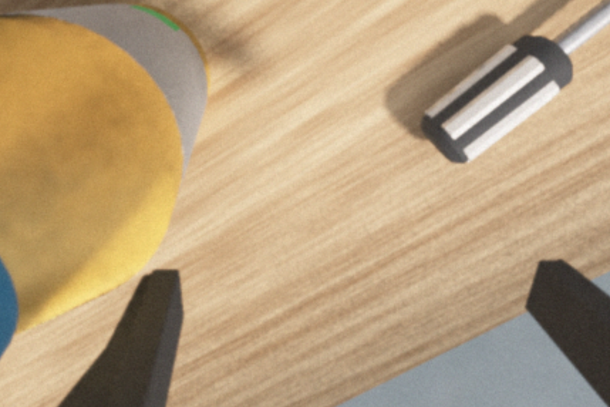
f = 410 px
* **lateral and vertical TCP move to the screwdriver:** 7.0cm right and 3.2cm up.
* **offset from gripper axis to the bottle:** 5.3cm left and 4.3cm up.
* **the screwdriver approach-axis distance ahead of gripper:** 6.7cm.
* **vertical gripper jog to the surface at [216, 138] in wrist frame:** 0.5cm up.
